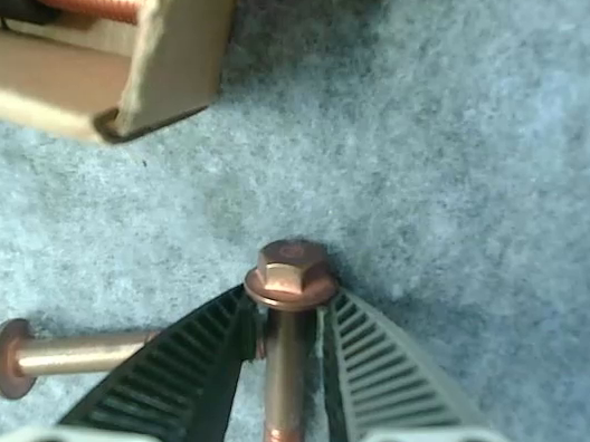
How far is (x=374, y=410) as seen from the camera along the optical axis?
85mm

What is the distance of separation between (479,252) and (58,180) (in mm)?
100

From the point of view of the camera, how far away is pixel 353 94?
10.6cm

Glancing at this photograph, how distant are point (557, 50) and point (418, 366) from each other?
0.217 ft

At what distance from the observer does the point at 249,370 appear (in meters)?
0.127

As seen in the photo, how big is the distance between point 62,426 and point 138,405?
0.012 m

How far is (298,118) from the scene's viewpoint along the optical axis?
0.359 feet

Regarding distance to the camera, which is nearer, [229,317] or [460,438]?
[460,438]

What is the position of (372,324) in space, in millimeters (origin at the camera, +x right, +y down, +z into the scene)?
(16, 21, 105)

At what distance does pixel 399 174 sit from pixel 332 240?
0.021 metres

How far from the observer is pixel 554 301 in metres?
0.115

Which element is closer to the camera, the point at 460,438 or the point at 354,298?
the point at 460,438

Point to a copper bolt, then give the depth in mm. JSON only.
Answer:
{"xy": [286, 395], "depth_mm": 120}

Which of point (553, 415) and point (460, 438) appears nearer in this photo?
point (460, 438)

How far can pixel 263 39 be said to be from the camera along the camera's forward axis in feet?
0.346

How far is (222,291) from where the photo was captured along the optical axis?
0.124 m

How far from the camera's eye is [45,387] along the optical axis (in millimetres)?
140

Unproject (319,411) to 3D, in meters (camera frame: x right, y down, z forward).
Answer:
(0.006, 0.048, 0.128)
